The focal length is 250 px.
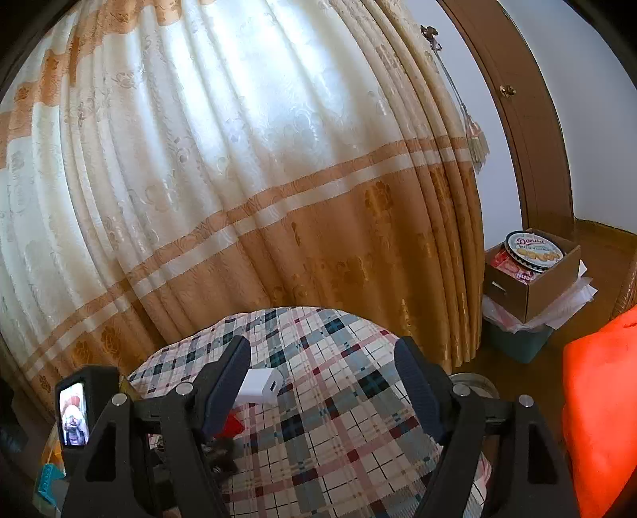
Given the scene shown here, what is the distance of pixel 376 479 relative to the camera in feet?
0.376

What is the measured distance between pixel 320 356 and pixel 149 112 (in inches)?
22.05

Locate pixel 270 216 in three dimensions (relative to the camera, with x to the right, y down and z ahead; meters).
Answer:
(-0.100, -0.113, 0.463)

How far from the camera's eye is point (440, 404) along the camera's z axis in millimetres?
70

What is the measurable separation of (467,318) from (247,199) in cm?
68.4

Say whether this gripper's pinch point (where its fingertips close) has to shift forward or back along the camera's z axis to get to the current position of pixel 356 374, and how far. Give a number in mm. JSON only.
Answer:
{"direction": "forward", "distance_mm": 84}

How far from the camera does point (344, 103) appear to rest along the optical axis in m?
0.480

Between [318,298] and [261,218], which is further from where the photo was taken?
[318,298]

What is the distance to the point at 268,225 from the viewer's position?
18.46 inches

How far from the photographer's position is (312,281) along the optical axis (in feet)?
1.743

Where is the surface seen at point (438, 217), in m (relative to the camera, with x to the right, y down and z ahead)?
(0.279, -0.136, 0.527)

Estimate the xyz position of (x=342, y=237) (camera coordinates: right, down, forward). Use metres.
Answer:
(0.050, -0.087, 0.568)

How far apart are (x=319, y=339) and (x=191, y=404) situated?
227 mm

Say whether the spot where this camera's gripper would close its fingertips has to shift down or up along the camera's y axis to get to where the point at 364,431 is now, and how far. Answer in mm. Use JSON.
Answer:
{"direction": "down", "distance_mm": 82}

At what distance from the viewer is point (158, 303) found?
1.493 ft

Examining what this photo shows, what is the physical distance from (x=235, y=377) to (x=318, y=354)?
0.184 m

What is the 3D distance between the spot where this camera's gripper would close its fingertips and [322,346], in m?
0.148

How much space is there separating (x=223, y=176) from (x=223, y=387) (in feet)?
1.550

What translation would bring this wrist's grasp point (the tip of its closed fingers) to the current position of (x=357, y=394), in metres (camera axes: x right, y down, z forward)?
(0.030, 0.066, 0.062)

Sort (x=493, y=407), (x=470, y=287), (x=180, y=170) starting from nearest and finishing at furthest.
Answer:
1. (x=493, y=407)
2. (x=180, y=170)
3. (x=470, y=287)

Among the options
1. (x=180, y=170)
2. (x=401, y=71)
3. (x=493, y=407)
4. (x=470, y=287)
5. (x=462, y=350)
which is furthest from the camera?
(x=462, y=350)

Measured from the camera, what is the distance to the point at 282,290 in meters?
0.528

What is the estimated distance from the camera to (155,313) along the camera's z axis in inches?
18.08

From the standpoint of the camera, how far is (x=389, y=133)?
45.6cm

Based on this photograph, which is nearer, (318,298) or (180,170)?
(180,170)

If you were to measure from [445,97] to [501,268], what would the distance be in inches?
21.26

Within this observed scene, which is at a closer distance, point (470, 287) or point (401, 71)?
point (401, 71)
